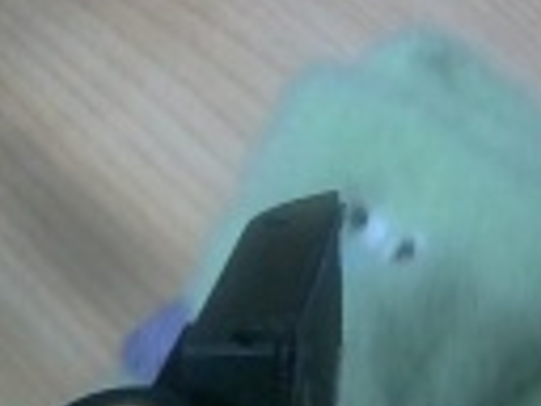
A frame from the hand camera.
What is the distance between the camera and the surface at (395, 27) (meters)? Looks like 0.228 m.
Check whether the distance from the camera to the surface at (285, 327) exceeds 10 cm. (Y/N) N
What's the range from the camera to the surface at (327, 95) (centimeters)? 16.5 cm from the camera.
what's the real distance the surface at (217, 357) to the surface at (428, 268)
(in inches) I'd say 2.9 in.
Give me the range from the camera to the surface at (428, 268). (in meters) Maybe 0.144 m.
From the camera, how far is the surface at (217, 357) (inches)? I'd say 3.0 in.
